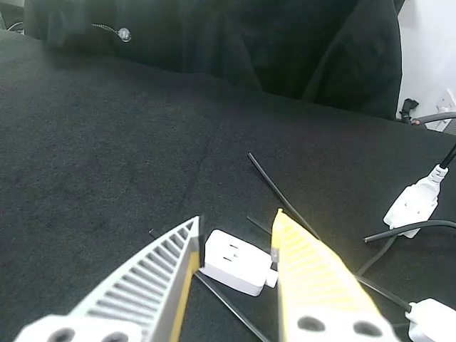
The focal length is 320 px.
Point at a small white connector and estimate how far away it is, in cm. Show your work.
Position in the image: (235, 263)
Endpoints: (229, 286), (250, 244)
Apparent size = sqrt((250 - 229)^2 + (286 - 244)^2) = 47 px
Physical size: about 3.3 cm
Depth = focal length * physical size / apparent size = 320 * 3.3 / 47 = 22.5 cm
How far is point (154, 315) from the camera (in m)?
0.075
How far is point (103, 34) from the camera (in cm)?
45.0
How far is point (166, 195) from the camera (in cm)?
28.7
